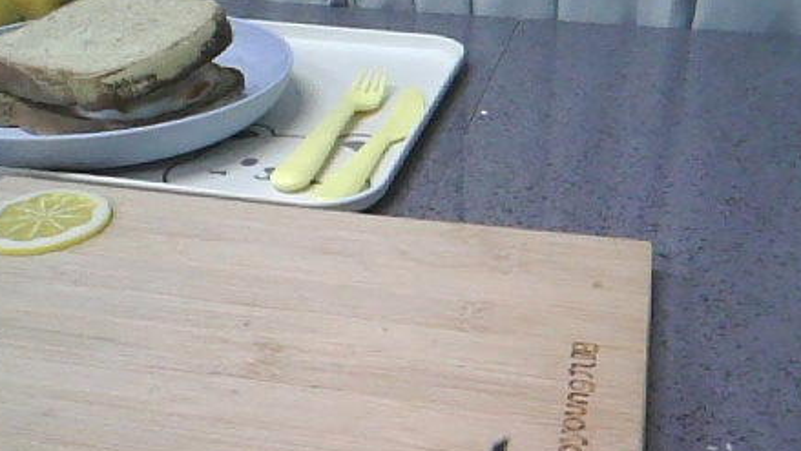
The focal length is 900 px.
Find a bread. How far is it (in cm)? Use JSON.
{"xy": [70, 59], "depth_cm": 48.1}
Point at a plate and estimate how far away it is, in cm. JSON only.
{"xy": [260, 53], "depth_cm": 61.0}
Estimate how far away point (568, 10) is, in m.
0.73
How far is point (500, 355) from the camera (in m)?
0.34
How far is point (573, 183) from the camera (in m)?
0.50
